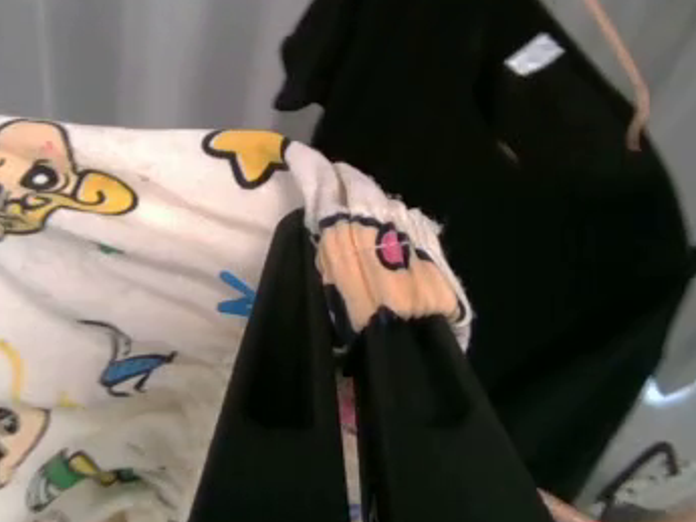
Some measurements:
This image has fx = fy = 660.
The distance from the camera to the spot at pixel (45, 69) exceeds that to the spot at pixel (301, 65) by 24.3 inches.
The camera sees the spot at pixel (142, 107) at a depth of 54.1 inches.
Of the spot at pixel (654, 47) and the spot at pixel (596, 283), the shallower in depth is the spot at pixel (596, 283).
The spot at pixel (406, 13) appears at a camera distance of 21.9 inches.
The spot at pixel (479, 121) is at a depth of 20.6 inches.
